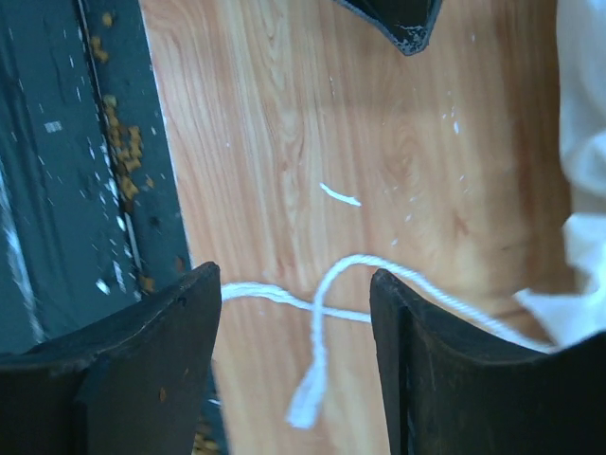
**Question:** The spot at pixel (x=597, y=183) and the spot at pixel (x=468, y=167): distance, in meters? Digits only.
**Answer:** 0.105

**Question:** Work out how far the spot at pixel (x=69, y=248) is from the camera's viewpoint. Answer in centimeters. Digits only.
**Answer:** 25.9

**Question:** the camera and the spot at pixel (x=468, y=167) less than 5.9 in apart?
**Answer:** No

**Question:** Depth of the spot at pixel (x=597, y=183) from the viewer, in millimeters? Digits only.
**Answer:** 215

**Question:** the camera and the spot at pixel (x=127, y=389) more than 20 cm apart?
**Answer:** No

